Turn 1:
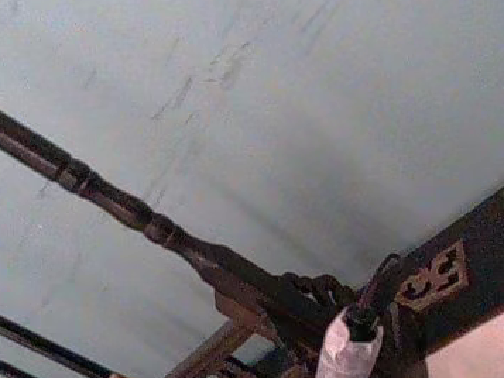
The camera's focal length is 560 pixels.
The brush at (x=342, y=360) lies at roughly 14.0 centimeters from the camera.
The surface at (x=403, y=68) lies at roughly 29.9 centimeters from the camera.
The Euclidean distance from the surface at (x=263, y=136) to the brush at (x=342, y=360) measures 21.3 centimeters.
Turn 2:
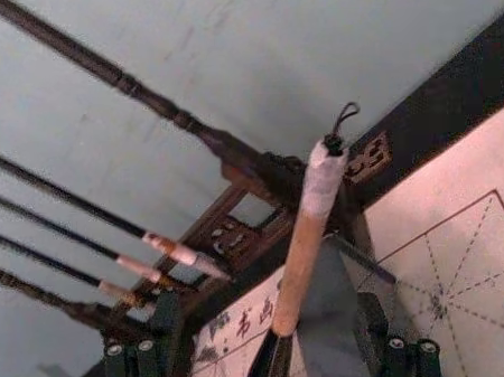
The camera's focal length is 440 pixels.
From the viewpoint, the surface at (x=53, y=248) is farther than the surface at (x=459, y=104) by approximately 25.7 centimeters.
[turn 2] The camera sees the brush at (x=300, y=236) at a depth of 20.2 centimeters.
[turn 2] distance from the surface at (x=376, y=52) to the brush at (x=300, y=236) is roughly 22.2 centimeters
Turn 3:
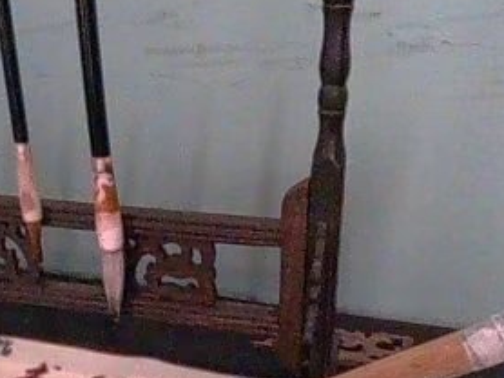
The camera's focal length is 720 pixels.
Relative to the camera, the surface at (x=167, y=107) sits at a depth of 44.6 centimeters.
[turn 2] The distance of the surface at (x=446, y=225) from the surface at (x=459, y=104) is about 9.9 centimeters.
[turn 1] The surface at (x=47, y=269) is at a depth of 44.9 centimeters.
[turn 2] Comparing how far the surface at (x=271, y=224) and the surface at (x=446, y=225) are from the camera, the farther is the surface at (x=271, y=224).
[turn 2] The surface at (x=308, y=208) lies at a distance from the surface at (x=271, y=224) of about 14.8 centimeters.
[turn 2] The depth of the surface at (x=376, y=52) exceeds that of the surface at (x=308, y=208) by 16.7 centimeters.
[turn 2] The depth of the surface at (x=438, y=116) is 33.0 centimeters.
